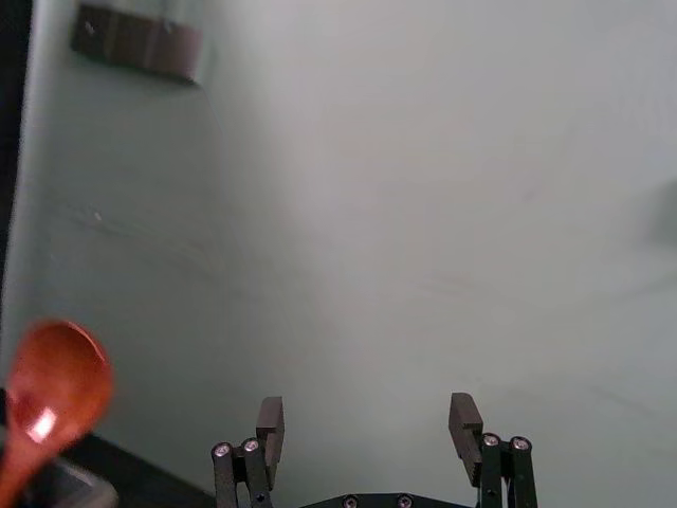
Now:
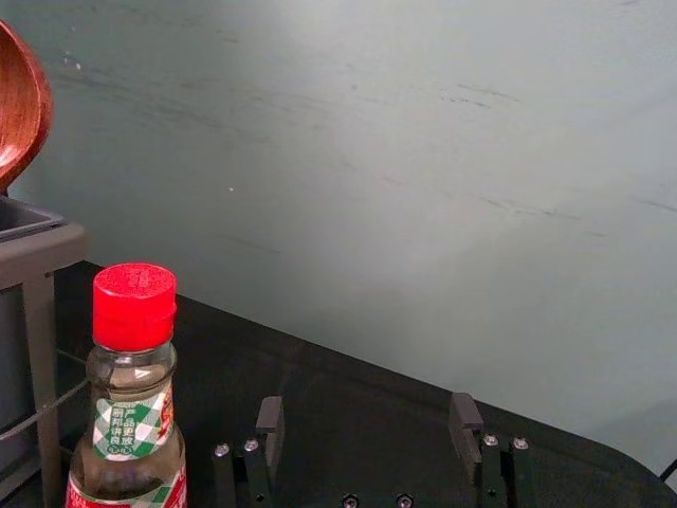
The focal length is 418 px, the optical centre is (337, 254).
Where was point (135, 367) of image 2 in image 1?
out of view
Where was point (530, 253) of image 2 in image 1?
[496, 429]
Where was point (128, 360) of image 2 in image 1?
out of view
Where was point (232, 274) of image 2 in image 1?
[209, 421]
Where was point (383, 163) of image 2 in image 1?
[364, 333]
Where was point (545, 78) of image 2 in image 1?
[505, 277]
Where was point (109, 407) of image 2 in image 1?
out of view
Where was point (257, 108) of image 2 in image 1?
[254, 272]
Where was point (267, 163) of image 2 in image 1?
[257, 320]
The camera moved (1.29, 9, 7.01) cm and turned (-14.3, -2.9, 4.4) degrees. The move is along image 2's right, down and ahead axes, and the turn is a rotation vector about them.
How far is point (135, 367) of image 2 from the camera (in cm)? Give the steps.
In image 1: out of view, so can't triangulate
Estimated depth ≈ 16.5 cm
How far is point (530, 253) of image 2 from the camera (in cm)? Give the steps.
In image 1: (496, 429)
Lens distortion: small
Corrected for the turn = (496, 429) rotated by (14.3, 2.9, -4.4) degrees = (518, 306)
Shift in y = 306 - 253 = 53 px
Pixels from centre = 306 - 254 = 52 px
Depth = (focal length × move down - pixels from centre × move ahead) / shift = (418 × 9 - 52 × 7.01) / 53 = (3762 - 364.52) / 53 = 3397.48 / 53 = 64.1 cm
